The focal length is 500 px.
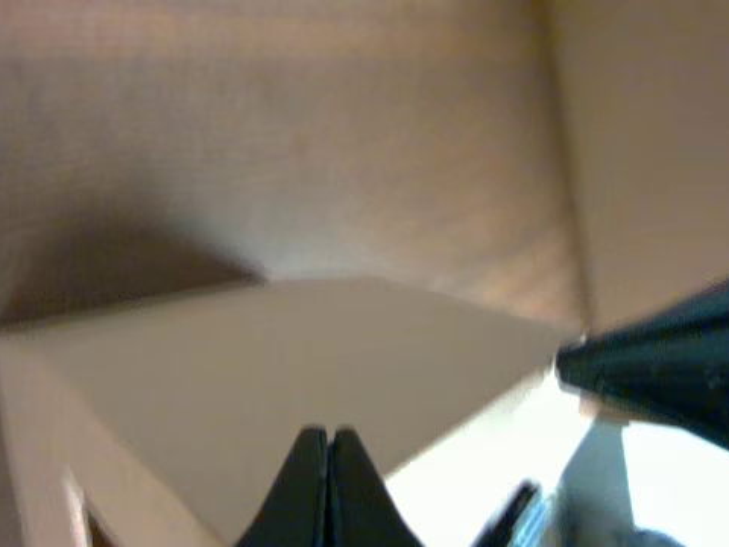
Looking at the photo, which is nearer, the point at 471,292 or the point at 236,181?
the point at 236,181

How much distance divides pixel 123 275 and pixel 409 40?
14.74 inches

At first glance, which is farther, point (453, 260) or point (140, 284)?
point (453, 260)

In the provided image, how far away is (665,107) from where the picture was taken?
72.4 centimetres

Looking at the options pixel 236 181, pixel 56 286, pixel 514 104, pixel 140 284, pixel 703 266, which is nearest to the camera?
pixel 56 286

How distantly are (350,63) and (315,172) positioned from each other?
114 mm

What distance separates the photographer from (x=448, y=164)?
0.556 metres

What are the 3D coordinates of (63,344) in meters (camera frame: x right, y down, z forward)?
(-0.127, 0.030, 0.201)

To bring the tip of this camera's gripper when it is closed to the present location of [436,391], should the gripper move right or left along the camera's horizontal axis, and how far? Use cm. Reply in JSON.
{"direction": "right", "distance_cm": 3.0}

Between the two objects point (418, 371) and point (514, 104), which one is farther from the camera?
point (514, 104)

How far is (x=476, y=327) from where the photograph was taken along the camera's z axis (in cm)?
23.9

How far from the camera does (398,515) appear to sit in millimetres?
61

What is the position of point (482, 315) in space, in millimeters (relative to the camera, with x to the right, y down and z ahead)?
(60, 21, 257)

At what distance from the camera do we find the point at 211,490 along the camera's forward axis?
0.371ft

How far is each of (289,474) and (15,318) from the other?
0.255 m

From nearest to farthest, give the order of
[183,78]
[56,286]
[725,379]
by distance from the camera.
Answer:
[725,379]
[56,286]
[183,78]

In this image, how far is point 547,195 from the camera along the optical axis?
0.746 metres

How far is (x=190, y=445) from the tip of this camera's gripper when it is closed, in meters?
0.055

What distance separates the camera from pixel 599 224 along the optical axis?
2.718 feet

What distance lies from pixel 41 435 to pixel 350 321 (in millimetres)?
139

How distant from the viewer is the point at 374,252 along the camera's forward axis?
0.464 m

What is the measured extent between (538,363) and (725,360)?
60mm

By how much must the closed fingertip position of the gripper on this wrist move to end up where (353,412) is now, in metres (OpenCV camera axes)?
(0.002, 0.008, 0.054)

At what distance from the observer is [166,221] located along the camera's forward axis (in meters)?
0.318

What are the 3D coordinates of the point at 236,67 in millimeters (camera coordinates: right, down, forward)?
(-95, -151, 357)

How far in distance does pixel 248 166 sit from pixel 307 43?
0.415 feet

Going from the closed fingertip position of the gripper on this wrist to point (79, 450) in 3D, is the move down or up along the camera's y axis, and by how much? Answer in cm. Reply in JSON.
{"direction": "down", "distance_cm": 2.6}
